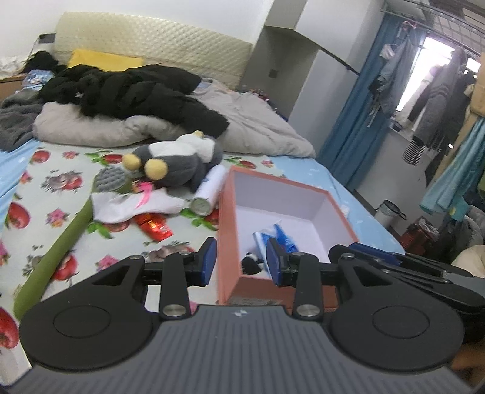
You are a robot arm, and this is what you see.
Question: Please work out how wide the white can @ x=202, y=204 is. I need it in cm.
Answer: 5.4 cm.

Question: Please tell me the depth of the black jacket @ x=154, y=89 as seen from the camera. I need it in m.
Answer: 0.725 m.

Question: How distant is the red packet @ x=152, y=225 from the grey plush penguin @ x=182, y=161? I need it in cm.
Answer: 17.7 cm.

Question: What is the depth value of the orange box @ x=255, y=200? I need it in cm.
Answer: 65.4 cm.

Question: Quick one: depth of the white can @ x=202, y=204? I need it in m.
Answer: 0.562 m.

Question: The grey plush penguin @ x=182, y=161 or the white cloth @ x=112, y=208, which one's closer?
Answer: The white cloth.

